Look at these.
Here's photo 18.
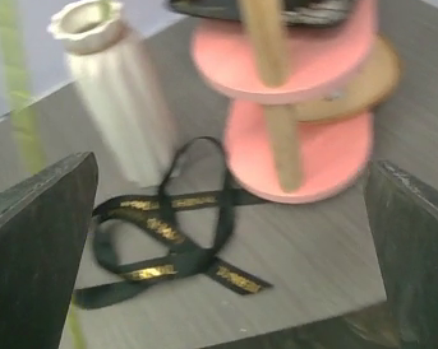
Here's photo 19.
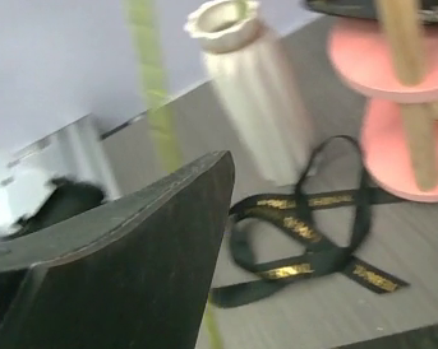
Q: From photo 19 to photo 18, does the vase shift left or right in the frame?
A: left
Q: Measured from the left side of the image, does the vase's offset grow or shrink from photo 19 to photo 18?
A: shrink
